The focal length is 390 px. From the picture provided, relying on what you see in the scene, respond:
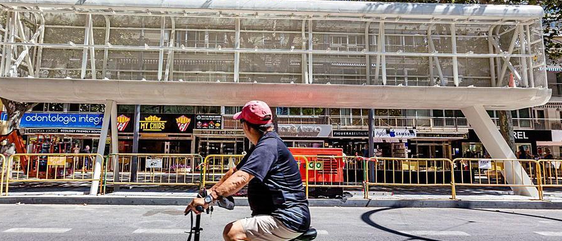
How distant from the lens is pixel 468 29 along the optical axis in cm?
1177

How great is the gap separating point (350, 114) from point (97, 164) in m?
21.1

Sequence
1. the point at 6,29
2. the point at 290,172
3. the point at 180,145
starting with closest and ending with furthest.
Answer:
the point at 290,172 < the point at 6,29 < the point at 180,145

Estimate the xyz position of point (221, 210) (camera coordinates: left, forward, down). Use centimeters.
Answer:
(127, 823, 188)

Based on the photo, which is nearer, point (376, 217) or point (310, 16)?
point (376, 217)

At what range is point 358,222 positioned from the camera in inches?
282

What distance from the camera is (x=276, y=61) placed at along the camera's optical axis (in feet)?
37.2

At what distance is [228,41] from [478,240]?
8.05 metres

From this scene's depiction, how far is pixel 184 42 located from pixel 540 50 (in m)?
9.71

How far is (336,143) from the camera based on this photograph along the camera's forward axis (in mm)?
29375

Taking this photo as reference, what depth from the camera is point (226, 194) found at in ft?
7.80

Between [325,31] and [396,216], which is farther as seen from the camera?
[325,31]

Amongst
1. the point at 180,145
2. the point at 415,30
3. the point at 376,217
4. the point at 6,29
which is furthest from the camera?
the point at 180,145

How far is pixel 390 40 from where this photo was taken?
1176 cm

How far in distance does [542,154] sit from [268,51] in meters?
26.6

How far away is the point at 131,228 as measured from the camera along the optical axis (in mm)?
6097

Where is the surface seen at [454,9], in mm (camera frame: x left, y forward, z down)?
(-4560, 10571, -2933)

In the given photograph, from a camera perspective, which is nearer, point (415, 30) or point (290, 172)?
point (290, 172)

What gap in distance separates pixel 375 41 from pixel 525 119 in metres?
23.1

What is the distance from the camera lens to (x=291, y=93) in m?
10.7

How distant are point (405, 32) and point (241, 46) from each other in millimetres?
4860

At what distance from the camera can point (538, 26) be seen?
10934 mm

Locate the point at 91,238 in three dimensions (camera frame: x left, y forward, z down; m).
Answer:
(2.58, 5.24, 1.61)
